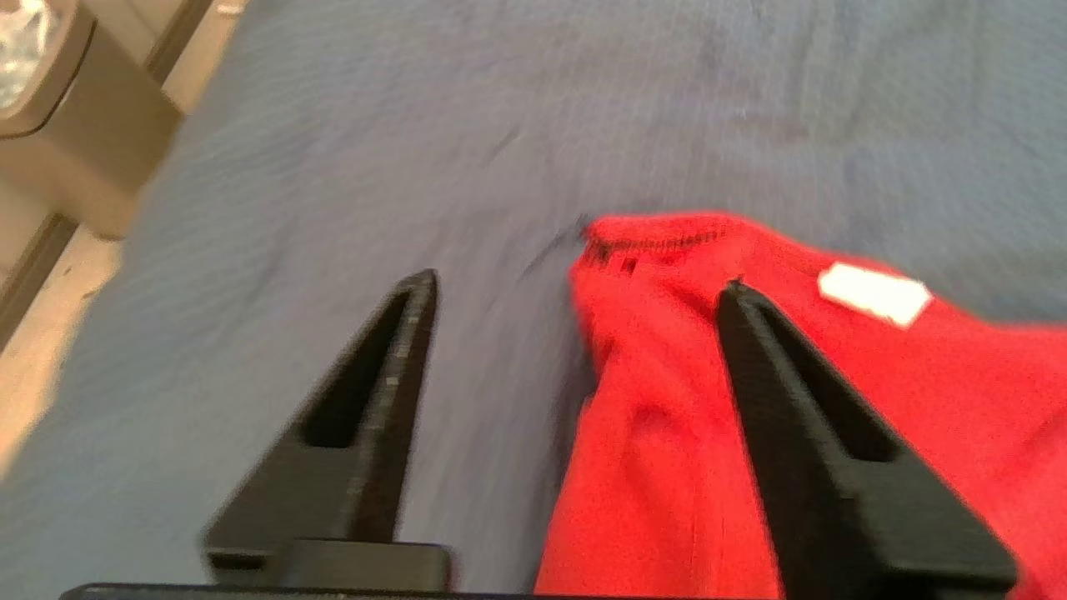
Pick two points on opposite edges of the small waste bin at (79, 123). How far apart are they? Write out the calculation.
Actual span ≈ 25.8 cm
Opposite edges: (41, 200), (119, 46)
Apparent span = sqrt((119 - 41)^2 + (200 - 46)^2) = 173 px
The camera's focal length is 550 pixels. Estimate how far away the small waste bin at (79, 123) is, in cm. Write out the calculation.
Distance from the camera = focal length * actual span / apparent span = 550 * 25.8 / 173 = 82.0 cm
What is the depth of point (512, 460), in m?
0.18
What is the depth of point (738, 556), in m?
0.15
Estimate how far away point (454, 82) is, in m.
0.24
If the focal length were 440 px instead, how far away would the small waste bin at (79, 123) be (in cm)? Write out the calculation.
Distance from the camera = focal length * actual span / apparent span = 440 * 25.8 / 173 = 65.6 cm
